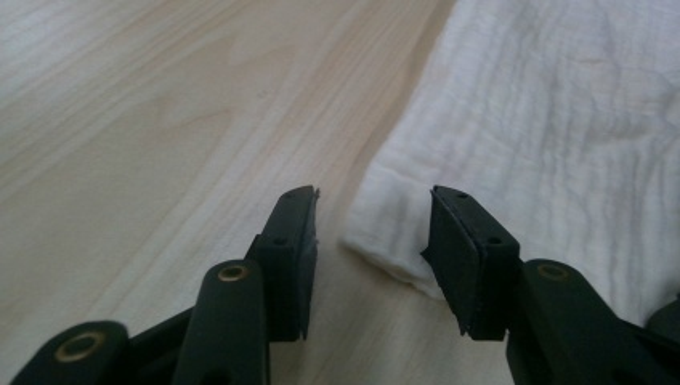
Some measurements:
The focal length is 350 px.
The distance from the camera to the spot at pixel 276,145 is 13 cm.
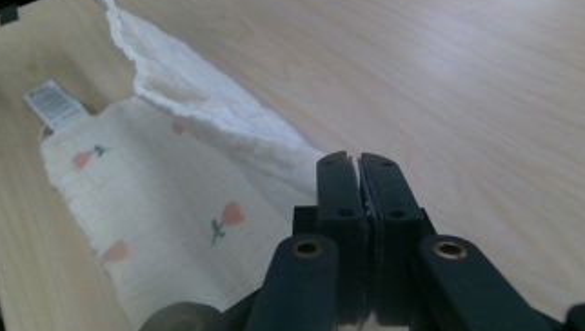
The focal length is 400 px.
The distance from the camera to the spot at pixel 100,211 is 27 cm.
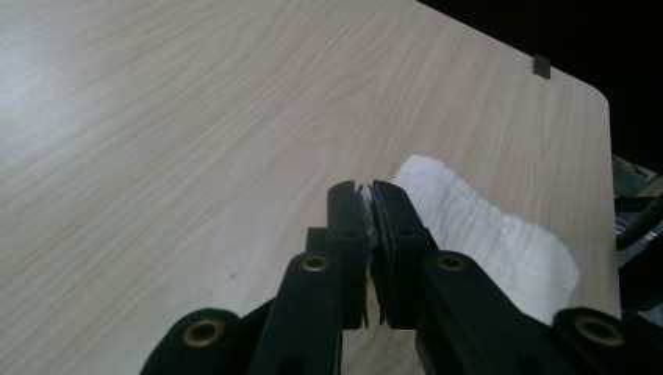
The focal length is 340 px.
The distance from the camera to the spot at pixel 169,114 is 24 cm.
